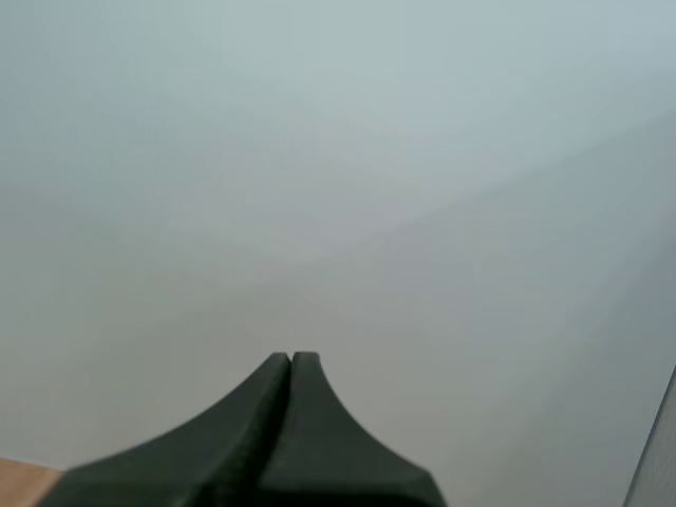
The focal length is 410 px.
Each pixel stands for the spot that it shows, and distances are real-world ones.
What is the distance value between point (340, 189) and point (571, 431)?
1.259 feet

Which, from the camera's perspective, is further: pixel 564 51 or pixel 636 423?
pixel 636 423

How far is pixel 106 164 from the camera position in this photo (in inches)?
16.35

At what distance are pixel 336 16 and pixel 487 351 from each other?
0.39 meters

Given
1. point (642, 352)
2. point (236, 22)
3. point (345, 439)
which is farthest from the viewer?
point (642, 352)

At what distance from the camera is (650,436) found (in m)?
0.47

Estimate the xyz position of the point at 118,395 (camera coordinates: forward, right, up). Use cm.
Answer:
(45.1, -24.7, -15.4)

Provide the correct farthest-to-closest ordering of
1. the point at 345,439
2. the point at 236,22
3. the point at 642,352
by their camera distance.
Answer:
the point at 642,352 → the point at 236,22 → the point at 345,439

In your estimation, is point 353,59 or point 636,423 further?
point 636,423

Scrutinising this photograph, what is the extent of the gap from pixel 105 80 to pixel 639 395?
668 millimetres

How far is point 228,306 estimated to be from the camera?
441 millimetres

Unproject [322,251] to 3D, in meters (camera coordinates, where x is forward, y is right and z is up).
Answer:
(0.435, -0.019, 0.006)

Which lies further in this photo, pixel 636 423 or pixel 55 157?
pixel 636 423

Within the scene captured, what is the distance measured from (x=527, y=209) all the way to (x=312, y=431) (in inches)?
16.63

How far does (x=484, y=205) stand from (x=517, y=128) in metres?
0.09

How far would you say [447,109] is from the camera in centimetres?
41.6

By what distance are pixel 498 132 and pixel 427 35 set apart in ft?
0.40

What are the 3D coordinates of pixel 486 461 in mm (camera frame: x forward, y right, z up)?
(474, 170, -238)

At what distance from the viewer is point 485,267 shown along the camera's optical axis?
1.440ft

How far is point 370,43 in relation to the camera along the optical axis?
1.334 ft

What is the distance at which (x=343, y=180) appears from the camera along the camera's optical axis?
0.42m

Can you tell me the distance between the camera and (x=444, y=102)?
16.34 inches

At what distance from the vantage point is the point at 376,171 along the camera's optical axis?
16.68 inches
